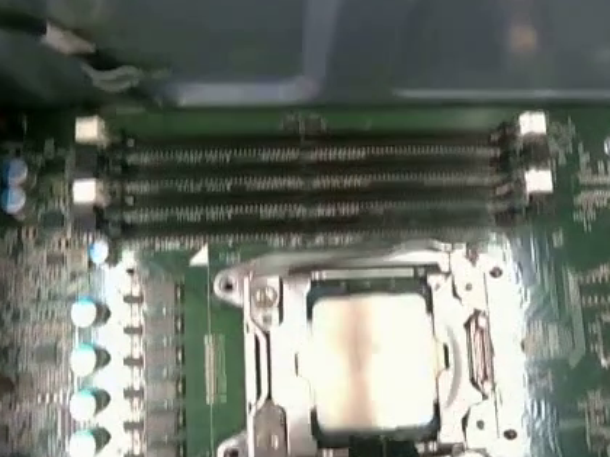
Input: Where along the depth axis is the spot at pixel (278, 2), counting from the camera? Answer in a sentence.
Output: I'd say 6.2 inches.
Input: distance the spot at pixel (115, 112) and the motherboard socket near (265, 369)
Answer in a sentence.
Output: I get 4.1 inches.
Input: Let me know the depth of the motherboard socket near (265, 369). Tell me briefly.
Output: Close to 7.5 inches.
Input: Is the spot at pixel (288, 200) more than 10 inches from where the picture was taken?
Output: No.
Input: Quick one: the spot at pixel (504, 186) or the spot at pixel (196, 22), which is farther out from the camera? Tell me briefly.
Output: The spot at pixel (504, 186), I'd say.
